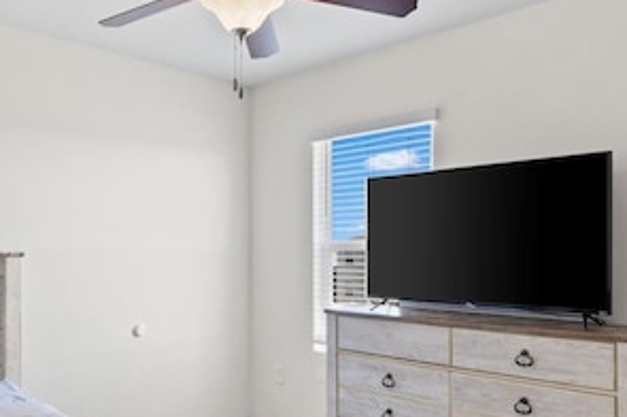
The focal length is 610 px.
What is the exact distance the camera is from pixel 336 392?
11.2ft

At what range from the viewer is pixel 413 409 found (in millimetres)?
3118

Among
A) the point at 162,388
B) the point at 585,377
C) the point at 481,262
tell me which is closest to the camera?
the point at 585,377

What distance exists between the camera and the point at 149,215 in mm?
3806

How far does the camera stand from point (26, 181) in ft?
10.5

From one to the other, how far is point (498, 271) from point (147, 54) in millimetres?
2338

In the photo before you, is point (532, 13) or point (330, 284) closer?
point (532, 13)

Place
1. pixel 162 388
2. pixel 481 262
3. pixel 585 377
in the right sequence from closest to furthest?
pixel 585 377
pixel 481 262
pixel 162 388

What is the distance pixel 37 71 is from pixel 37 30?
214mm

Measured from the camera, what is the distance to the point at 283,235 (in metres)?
4.30

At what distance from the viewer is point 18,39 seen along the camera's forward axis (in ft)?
10.5

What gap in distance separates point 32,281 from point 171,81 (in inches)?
62.9

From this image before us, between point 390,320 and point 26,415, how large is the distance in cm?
183

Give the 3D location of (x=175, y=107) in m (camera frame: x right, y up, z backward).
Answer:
(-0.93, 0.66, -4.00)

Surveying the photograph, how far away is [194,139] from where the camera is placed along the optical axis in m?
4.11

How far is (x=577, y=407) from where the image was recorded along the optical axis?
2676 millimetres

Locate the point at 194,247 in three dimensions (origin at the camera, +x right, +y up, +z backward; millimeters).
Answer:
(-820, -270, -4058)

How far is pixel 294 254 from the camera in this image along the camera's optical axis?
423 cm

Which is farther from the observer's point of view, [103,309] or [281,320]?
[281,320]

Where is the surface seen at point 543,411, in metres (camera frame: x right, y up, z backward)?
(0.94, -0.87, -2.75)

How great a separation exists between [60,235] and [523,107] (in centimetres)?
255

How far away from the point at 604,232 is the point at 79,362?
8.92 ft

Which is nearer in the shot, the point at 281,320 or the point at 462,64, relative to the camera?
the point at 462,64
